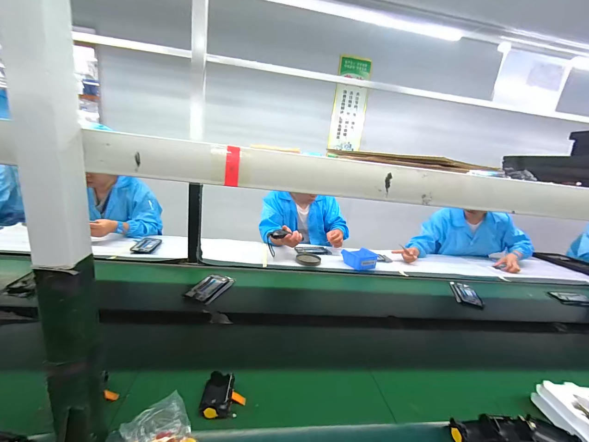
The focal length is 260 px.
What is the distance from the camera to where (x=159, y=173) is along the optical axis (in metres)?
0.323

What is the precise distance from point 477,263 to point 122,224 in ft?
5.934

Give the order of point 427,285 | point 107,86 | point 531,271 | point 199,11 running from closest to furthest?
point 199,11, point 427,285, point 531,271, point 107,86

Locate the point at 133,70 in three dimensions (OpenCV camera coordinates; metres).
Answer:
(-1.299, -1.220, 2.110)

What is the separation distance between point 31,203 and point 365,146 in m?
2.598

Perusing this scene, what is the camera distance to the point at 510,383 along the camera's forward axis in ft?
1.953

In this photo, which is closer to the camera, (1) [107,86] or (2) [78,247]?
(2) [78,247]

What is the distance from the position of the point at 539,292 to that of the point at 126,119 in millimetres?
3070

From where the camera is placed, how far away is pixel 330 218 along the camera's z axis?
5.055 ft

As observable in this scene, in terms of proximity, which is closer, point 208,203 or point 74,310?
point 74,310

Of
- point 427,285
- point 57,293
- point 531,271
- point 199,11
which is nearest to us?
point 57,293

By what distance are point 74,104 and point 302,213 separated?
48.93 inches

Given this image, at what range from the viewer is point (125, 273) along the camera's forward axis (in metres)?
0.836

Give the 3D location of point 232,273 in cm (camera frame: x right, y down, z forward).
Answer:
(-23.3, 19.7, 98.0)

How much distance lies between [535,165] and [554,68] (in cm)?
42.0

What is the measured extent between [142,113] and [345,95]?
72.77 inches

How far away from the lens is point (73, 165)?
28.4 centimetres

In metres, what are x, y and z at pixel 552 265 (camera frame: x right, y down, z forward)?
(1.427, 0.244, 1.443)

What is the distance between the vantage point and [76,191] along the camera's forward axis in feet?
0.962

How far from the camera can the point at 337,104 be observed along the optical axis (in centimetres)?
234.8

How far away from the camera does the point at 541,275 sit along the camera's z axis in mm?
1263

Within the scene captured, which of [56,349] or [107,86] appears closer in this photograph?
[56,349]

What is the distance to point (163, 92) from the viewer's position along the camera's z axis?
7.934ft
